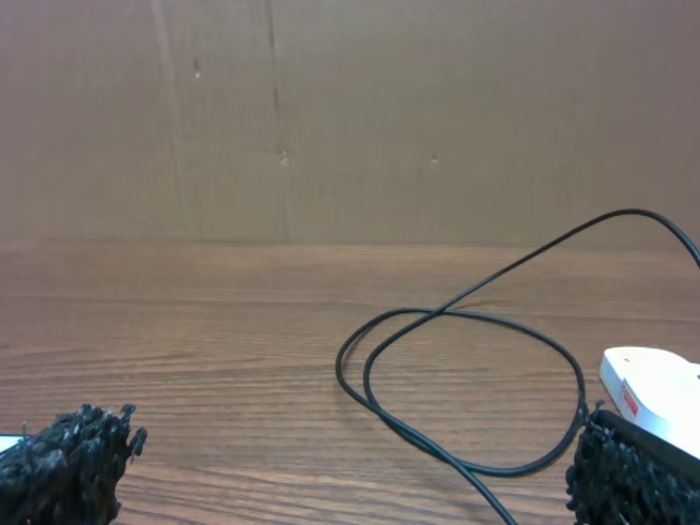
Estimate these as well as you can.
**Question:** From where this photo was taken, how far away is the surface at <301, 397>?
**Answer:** 37.4 cm.

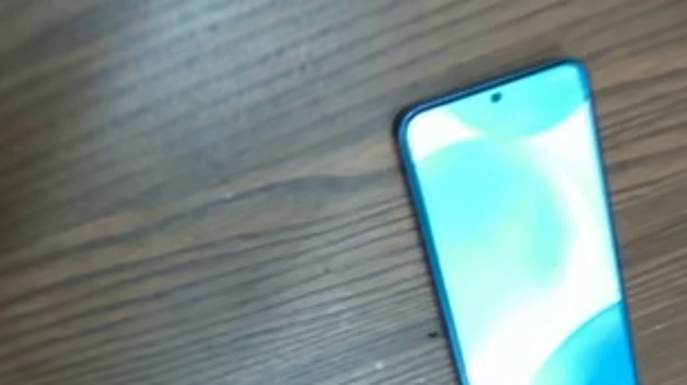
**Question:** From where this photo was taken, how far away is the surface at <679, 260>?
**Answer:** 30.7 cm.

